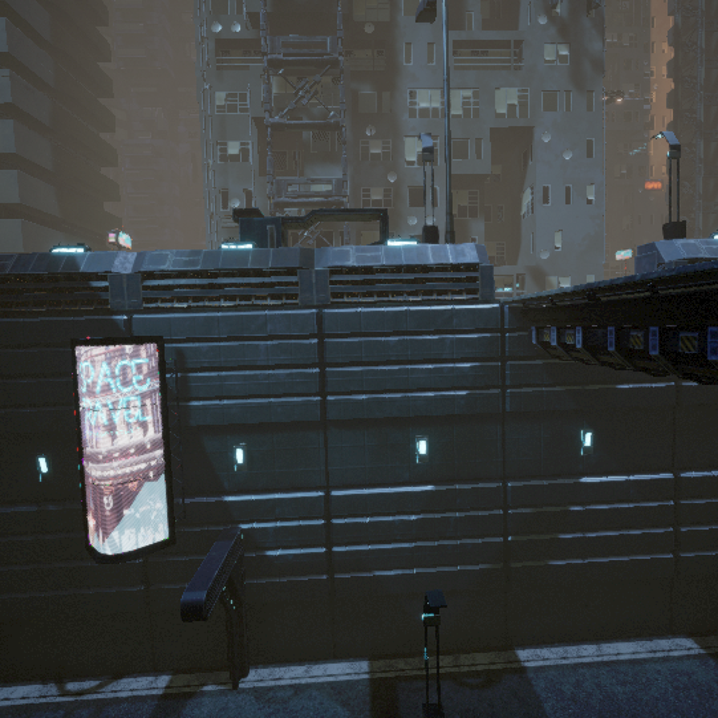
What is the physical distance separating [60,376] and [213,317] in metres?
5.22

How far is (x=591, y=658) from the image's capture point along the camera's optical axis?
1416 centimetres

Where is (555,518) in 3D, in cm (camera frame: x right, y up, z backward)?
(671, -541, -1433)

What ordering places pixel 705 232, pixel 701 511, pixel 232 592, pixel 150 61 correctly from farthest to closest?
1. pixel 150 61
2. pixel 705 232
3. pixel 701 511
4. pixel 232 592

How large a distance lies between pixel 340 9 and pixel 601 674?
3300cm

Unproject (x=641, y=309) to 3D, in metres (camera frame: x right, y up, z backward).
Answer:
(5.47, 0.95, -7.98)

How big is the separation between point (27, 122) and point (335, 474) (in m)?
32.6

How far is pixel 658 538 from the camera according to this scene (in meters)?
14.5

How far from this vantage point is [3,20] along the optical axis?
26.1 meters

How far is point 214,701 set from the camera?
13463mm

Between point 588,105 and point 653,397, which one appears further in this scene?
point 588,105

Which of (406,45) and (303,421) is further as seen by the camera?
(406,45)

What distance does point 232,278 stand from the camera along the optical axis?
1393 centimetres

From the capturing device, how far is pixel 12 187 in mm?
26845

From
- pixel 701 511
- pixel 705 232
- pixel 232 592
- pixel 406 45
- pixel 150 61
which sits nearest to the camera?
pixel 232 592

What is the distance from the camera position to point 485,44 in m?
27.1

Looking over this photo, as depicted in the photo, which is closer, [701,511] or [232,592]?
[232,592]

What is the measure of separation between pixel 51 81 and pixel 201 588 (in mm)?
35977

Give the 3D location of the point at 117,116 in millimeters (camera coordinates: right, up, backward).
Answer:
(-31907, 32246, -56898)

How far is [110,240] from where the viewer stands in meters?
26.4

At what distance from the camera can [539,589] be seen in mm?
14748

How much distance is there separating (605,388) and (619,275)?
1918 inches

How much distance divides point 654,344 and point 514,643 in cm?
1242
